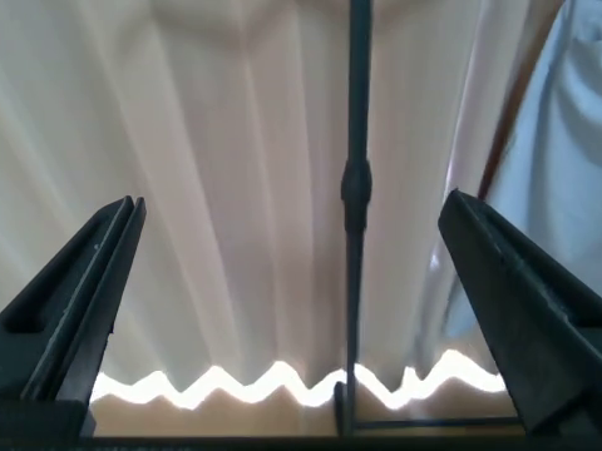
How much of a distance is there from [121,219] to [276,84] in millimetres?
447

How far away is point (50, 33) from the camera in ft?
1.655

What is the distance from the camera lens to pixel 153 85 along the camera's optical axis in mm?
530

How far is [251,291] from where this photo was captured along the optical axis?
0.868 metres

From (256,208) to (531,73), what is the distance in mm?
439

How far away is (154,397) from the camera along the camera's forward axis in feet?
3.638

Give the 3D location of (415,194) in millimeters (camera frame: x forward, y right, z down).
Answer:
(679, 181, -49)

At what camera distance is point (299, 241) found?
2.413 feet

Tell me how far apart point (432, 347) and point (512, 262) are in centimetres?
93.9

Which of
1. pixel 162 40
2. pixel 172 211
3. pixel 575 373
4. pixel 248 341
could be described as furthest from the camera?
pixel 248 341

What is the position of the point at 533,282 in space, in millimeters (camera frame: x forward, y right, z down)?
(122, 65, 16)

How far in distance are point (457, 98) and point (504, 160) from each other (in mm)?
138

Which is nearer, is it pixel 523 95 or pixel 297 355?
pixel 523 95

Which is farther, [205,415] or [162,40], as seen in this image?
[205,415]

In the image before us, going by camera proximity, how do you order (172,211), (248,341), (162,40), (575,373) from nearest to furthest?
(575,373) → (162,40) → (172,211) → (248,341)

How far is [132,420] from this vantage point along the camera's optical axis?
1.072 m

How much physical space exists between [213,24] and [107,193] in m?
0.353

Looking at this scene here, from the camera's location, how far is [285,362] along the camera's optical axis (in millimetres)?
1107

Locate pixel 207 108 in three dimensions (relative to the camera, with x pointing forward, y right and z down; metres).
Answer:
(0.566, -0.131, -0.164)

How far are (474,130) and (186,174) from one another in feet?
1.387

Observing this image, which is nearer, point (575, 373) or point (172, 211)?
point (575, 373)

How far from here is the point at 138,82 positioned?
0.539 meters

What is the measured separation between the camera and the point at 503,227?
0.481 ft
